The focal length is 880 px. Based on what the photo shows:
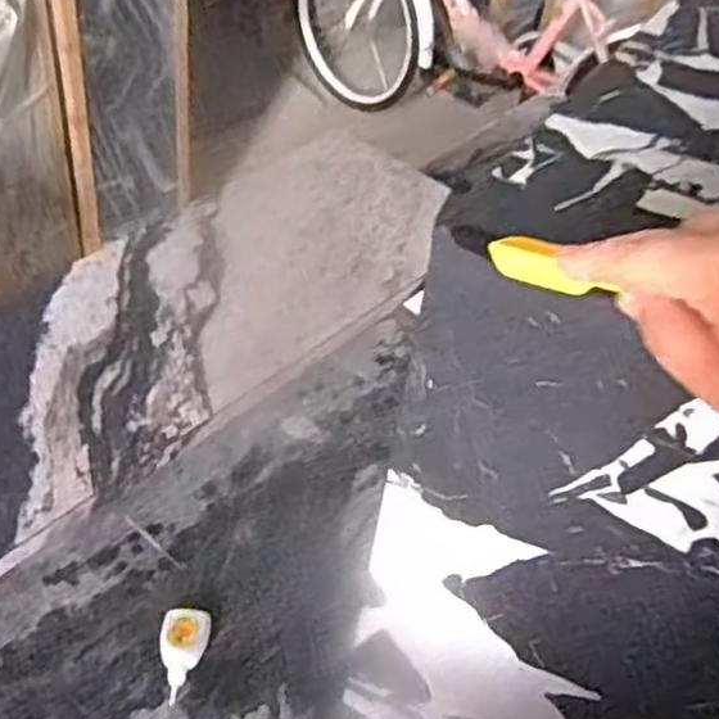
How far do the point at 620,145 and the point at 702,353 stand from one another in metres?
0.180

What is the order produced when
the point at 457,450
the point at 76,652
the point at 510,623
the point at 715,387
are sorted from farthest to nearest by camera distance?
the point at 76,652, the point at 510,623, the point at 457,450, the point at 715,387

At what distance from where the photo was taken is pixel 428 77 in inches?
105.51

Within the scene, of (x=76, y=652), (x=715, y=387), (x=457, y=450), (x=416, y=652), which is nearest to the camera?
(x=715, y=387)

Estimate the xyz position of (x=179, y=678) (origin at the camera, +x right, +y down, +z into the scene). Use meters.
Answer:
(-0.160, 0.285, 0.737)

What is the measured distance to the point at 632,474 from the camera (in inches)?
17.67

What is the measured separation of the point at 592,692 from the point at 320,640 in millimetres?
304

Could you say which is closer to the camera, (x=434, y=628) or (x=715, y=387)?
(x=715, y=387)

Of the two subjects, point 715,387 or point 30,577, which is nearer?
point 715,387

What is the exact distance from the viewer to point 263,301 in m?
0.867

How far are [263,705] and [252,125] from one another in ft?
7.272

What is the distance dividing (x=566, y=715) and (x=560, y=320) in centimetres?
30.7

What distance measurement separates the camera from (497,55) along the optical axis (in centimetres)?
241.6

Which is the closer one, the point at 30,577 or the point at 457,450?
the point at 457,450

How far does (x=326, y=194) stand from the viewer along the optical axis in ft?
3.194

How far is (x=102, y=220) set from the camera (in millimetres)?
2091

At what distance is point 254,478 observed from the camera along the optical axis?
0.939 meters

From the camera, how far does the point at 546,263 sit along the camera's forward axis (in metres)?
0.406

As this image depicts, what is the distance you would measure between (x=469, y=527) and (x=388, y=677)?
0.228 meters

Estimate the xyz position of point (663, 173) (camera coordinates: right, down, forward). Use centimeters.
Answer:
(14.3, -8.6, 47.3)

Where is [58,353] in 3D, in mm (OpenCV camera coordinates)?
(-277, -3, 783)

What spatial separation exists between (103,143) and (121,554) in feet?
4.536

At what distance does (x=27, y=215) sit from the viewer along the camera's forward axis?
1.941 meters
